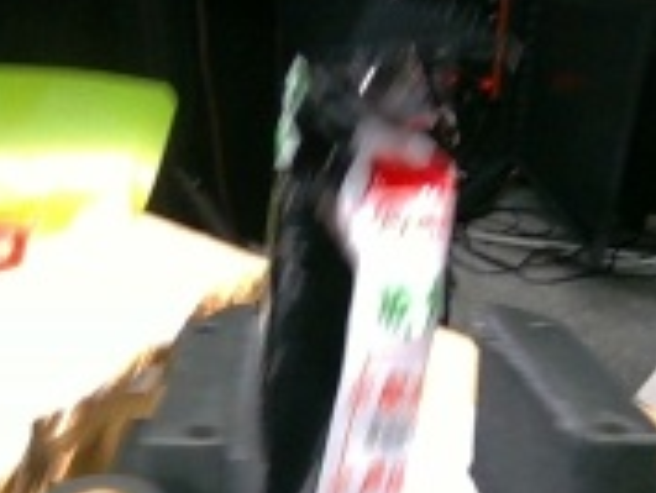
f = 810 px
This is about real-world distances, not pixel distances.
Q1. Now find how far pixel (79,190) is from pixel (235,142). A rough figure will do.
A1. About 134 cm.

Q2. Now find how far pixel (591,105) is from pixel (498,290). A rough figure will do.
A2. About 44 cm.

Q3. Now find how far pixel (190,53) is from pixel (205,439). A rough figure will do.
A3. About 147 cm.

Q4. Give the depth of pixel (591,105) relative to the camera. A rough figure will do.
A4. Around 176 cm.

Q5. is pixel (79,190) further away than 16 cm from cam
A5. Yes.

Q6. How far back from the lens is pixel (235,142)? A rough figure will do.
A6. Around 162 cm.

